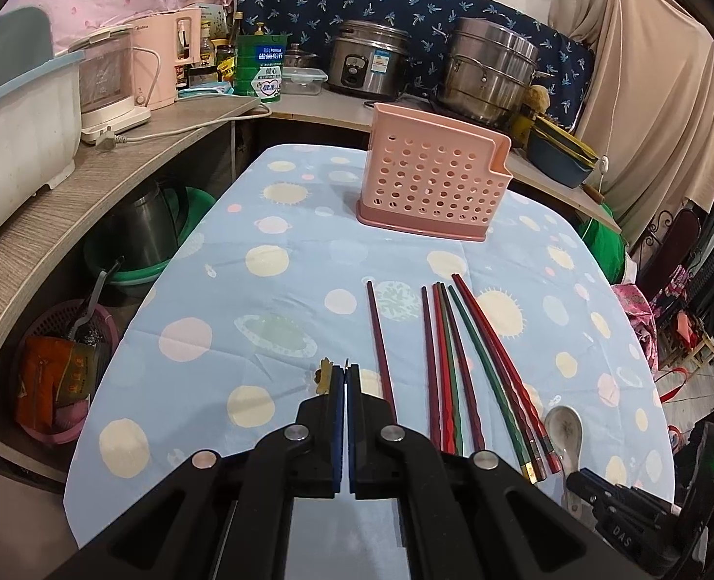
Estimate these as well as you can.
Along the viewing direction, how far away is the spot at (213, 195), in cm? approx. 69.7 centimetres
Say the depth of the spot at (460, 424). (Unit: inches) approx. 8.2 inches
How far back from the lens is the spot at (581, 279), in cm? approx. 39.5 centimetres
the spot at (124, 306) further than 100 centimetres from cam no
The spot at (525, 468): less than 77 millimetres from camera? no
